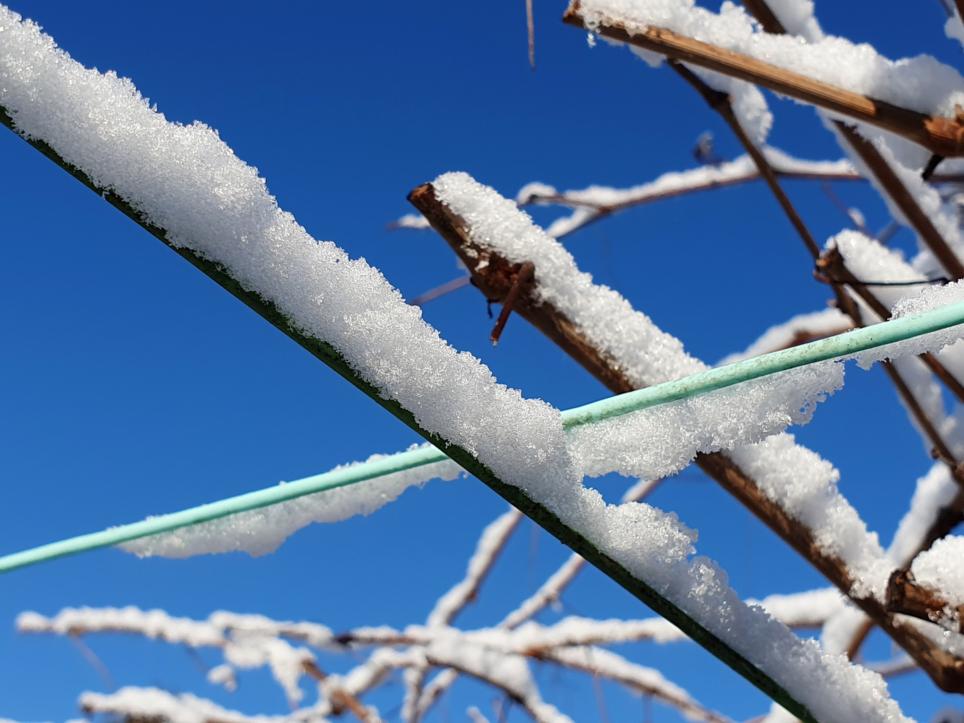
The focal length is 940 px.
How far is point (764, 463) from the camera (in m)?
0.235
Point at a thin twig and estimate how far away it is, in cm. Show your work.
Pixel: (750, 148)
Edge pixels: (671, 58), (819, 254)
Size in the image = √((819 - 671)² + (254 - 58)²) = 246 px
Actual size ≈ 7.6 cm
Distance = focal length · actual size / size in the image = 940 · 7.6 / 246 = 29.0 cm
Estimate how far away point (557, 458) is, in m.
0.164
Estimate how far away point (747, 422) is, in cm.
17.1
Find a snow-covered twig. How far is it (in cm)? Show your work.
Pixel: (675, 187)
Edge pixels: (519, 205), (845, 161)
Size in the image = √((845 - 519)² + (205 - 161)²) = 329 px
Actual size ≈ 14.0 cm
Distance = focal length · actual size / size in the image = 940 · 14.0 / 329 = 40.0 cm
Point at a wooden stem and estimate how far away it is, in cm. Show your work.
Pixel: (511, 300)
Edge pixels: (492, 344), (528, 261)
Size in the image = √((528 - 492)² + (344 - 261)²) = 90 px
Actual size ≈ 2.3 cm
Distance = focal length · actual size / size in the image = 940 · 2.3 / 90 = 24.0 cm
